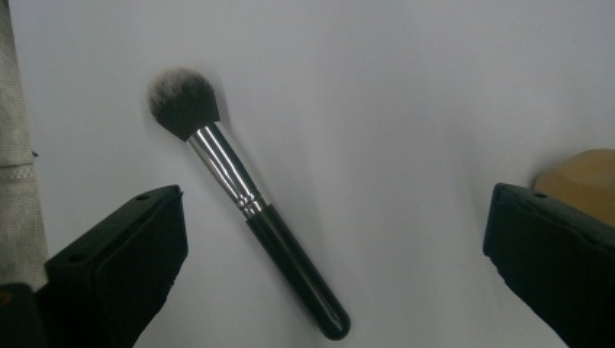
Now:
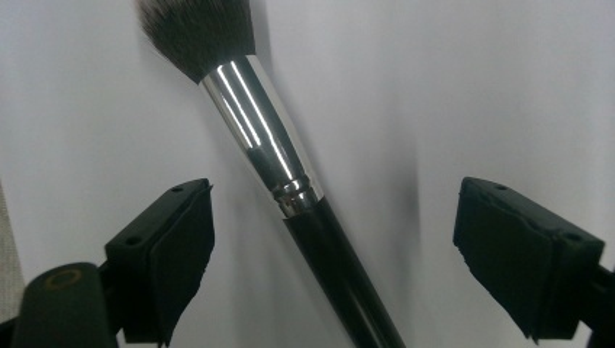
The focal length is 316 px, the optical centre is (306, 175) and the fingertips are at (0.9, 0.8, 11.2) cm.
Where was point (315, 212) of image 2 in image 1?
[265, 213]
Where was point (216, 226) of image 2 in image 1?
[189, 234]
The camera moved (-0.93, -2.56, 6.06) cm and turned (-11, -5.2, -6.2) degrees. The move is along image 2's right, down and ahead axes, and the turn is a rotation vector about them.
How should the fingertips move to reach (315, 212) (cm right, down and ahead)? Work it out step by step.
Match in image 1: (265, 213)
Lens distortion: small
Without the rotation = (265, 213) rotated by (11, 5.2, 6.2) degrees = (293, 149)
Shift in y = 149 - 212 = -63 px
Pixels from centre = 149 - 175 = -26 px
Depth = (focal length · move down - pixels from centre · move ahead) / shift = (316 · (-2.56) - (-26) · 6.06) / (-63) = (-808.96 - (-157.56)) / (-63) = -651.4 / (-63) = 10.3 cm
Right of the camera = (x - centre x) · depth / focal length = (315 - 306) · 10.3 / 316 = 0.3 cm
Down from the camera = (y - centre y) · depth / focal length = (212 - 175) · 10.3 / 316 = 1.2 cm
Offset = (right, down, depth) - fingertips = (0.3, 1.2, 10.3) - (0.9, 0.8, 11.2) = (-0.6, 0.4, -0.9) cm
Between the fingers? yes
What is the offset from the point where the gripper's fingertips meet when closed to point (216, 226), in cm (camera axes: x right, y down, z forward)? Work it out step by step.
Match in image 1: (189, 234)
Lens distortion: small
Without the rotation = (189, 234) rotated by (11, 5.2, 6.2) degrees = (220, 161)
Shift in y = 161 - 226 = -65 px
Pixels from centre = 161 - 175 = -14 px
Depth = (focal length · move down - pixels from centre · move ahead) / shift = (316 · (-2.56) - (-14) · 6.06) / (-65) = (-808.96 - (-84.84)) / (-65) = -724.12 / (-65) = 11.1 cm
Right of the camera = (x - centre x) · depth / focal length = (216 - 306) · 11.1 / 316 = -3.2 cm
Down from the camera = (y - centre y) · depth / focal length = (226 - 175) · 11.1 / 316 = 1.8 cm
Offset = (right, down, depth) - fingertips = (-3.2, 1.8, 11.1) - (0.9, 0.8, 11.2) = (-4.1, 1.0, -0.1) cm
Between the fingers? maybe
